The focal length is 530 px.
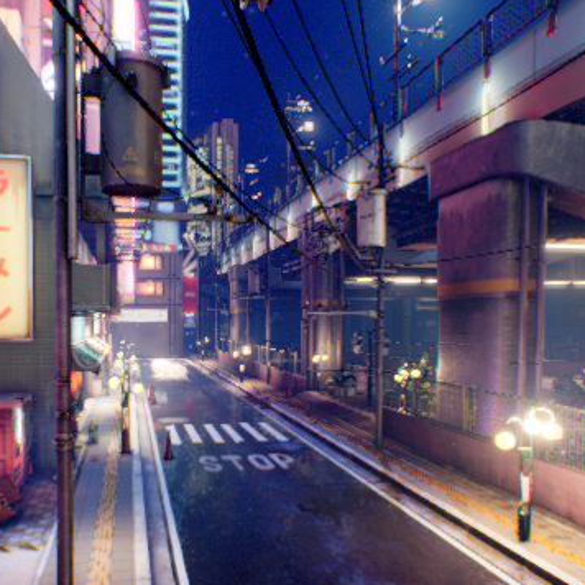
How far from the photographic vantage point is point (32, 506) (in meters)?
9.99

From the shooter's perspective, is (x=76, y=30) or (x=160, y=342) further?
(x=160, y=342)

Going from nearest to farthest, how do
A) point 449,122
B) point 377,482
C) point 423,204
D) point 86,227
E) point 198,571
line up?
point 198,571 → point 377,482 → point 86,227 → point 449,122 → point 423,204

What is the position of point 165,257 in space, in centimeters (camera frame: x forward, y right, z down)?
(5944, -1493, -391)

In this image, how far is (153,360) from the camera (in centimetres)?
5231

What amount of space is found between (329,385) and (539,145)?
16427 mm

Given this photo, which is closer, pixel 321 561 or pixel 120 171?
pixel 120 171

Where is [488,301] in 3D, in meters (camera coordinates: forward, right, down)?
(16.17, 5.41, 0.36)

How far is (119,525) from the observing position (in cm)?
931

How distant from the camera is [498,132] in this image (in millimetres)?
15971

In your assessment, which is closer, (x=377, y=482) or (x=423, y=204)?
(x=377, y=482)

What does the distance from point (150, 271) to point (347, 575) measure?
53752 millimetres

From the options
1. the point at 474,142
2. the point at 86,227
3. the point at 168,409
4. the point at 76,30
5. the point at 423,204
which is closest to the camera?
the point at 76,30

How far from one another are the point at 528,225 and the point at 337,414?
10063 mm

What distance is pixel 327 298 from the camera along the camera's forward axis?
95.3 feet

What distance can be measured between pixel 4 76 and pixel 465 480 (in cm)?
1533

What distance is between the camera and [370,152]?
25.3 metres

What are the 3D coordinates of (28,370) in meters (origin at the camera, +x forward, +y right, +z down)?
(12.52, -6.82, 2.01)

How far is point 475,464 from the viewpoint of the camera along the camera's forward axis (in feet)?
44.7

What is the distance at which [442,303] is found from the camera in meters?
18.3

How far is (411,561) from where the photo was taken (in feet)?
30.0

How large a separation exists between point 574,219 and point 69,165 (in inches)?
623

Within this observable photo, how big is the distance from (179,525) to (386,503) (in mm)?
4807
